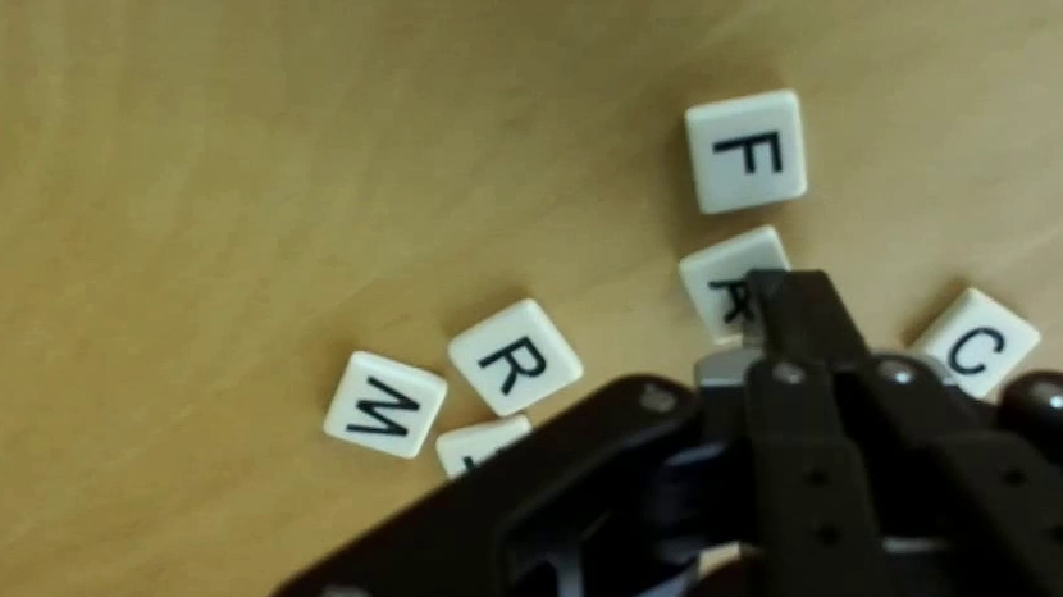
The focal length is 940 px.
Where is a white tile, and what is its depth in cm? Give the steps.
Position in the image: (747, 142)
Opposite edges: (692, 161), (803, 141)
Size in pixels = sqrt((803 - 692)^2 + (161 - 141)^2) = 113 px
Actual size ≈ 1.9 cm
Distance from the camera = focal length * actual size / size in pixels = 940 * 1.9 / 113 = 15.8 cm
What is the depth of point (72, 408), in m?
0.174
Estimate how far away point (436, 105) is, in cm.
15.2
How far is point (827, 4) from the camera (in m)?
0.149
